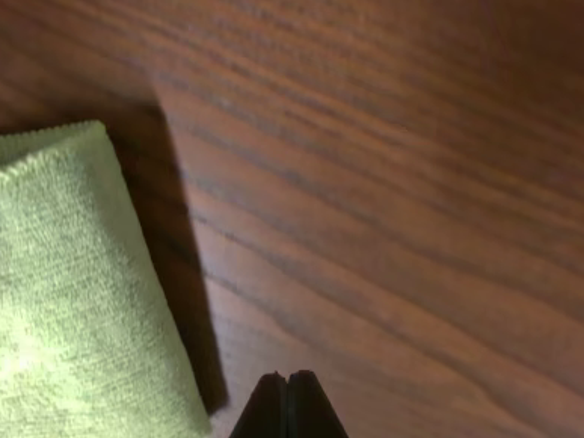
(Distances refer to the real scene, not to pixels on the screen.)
Q: Can you estimate how far the spot at pixel (566, 18) is from the spot at pixel (287, 162)? Roughly is fine. Use a full sentence.
A: The spot at pixel (566, 18) lies at a distance from the spot at pixel (287, 162) of about 102 millimeters.
Q: Estimate how far from the lens the spot at pixel (261, 246) is. Roughly is fine. Use a full sentence.
A: The camera's distance to the spot at pixel (261, 246) comes out to 181 millimeters.
Q: What's the depth of the spot at pixel (147, 373) in this frame? Roughly is fine. Use a full sentence.
A: The spot at pixel (147, 373) lies at roughly 169 millimeters from the camera.
